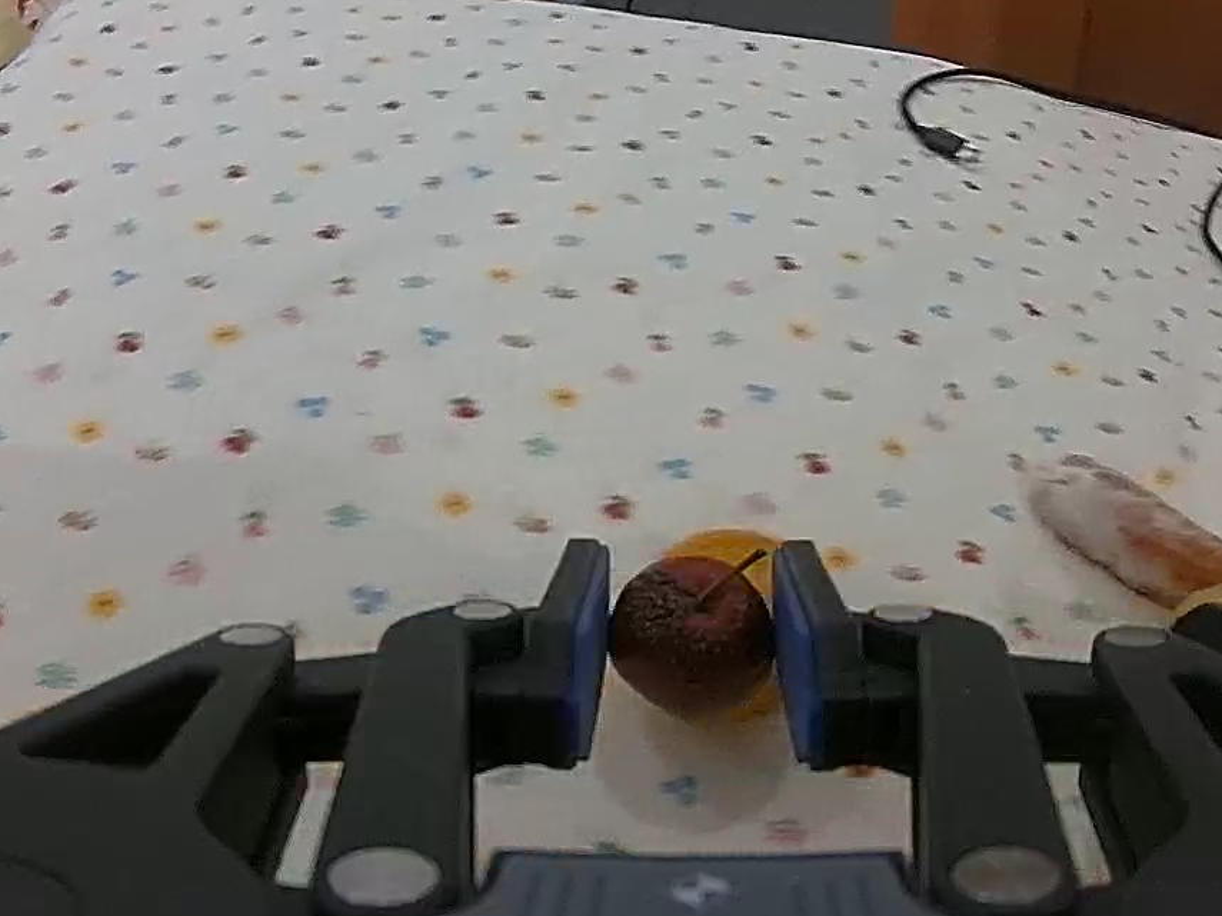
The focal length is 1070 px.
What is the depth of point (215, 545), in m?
0.197
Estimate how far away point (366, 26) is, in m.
0.402
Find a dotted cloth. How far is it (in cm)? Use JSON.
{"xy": [306, 305], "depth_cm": 26.2}
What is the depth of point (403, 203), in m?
0.309
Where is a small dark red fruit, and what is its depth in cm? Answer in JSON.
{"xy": [688, 620], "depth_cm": 12.5}
